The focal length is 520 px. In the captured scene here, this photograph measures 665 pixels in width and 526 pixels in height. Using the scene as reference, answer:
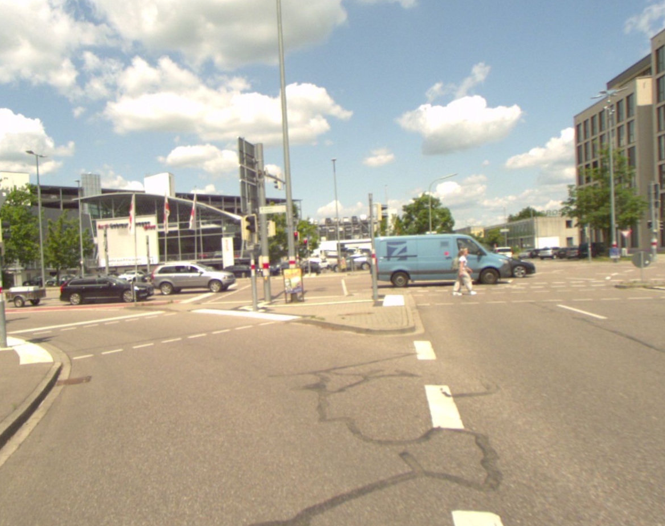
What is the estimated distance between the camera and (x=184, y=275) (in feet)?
91.5

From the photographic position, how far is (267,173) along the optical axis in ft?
68.8

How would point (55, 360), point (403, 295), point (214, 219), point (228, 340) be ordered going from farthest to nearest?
point (214, 219) → point (403, 295) → point (228, 340) → point (55, 360)

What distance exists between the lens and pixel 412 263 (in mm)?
23787

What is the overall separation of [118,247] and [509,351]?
65956 mm

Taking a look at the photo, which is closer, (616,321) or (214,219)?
(616,321)

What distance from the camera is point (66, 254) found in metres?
46.6

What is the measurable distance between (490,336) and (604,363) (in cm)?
265

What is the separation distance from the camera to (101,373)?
27.5 ft

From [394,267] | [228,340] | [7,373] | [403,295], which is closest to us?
[7,373]

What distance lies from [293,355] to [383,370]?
2094 millimetres

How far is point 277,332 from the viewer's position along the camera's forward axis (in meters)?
12.4

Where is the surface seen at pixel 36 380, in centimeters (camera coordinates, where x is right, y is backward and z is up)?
(-473, -747, -187)

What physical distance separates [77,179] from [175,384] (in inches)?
1806

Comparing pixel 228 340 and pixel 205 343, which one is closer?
pixel 205 343

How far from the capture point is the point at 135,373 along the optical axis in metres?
8.36

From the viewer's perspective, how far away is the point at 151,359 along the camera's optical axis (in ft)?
31.5

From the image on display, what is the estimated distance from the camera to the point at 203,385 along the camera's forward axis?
703 cm

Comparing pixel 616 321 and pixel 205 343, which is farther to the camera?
pixel 616 321

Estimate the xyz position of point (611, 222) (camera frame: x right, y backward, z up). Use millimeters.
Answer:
(27303, -59261, 4050)

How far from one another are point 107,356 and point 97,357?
243mm

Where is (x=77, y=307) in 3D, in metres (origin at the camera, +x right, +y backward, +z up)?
(-12.92, -24.10, -2.22)

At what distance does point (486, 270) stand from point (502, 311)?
30.8ft
